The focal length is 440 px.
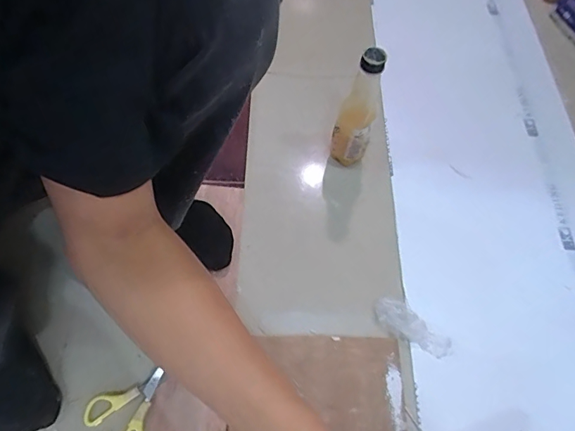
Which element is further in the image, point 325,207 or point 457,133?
point 457,133

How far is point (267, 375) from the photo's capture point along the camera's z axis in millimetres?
287

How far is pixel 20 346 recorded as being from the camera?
0.510 m

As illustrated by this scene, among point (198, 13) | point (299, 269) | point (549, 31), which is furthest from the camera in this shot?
point (549, 31)

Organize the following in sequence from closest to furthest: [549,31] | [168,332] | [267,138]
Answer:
[168,332]
[267,138]
[549,31]

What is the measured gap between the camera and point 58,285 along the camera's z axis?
0.558 metres

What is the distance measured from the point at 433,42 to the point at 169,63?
110.0 centimetres

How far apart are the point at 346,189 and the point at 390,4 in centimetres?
97.2

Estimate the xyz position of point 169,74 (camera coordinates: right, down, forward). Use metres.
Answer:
(-0.072, -0.087, 0.267)

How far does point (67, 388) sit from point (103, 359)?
0.157ft

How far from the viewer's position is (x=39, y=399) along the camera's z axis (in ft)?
1.610

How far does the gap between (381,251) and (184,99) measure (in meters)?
0.406

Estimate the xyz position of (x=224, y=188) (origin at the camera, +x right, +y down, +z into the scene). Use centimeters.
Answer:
(-9.3, -4.0, 64.0)

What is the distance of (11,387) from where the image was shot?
49.1cm

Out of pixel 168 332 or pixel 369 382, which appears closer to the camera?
pixel 168 332

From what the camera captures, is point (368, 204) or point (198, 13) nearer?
point (198, 13)

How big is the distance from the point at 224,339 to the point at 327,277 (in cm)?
33.8

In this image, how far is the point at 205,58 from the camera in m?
0.268

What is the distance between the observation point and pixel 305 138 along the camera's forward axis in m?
0.698

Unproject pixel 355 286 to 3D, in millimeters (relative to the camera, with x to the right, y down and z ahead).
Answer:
(95, 100, 612)

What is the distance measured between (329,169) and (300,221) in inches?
4.22

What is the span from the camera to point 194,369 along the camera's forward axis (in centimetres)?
28.7

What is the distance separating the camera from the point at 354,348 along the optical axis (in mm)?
538
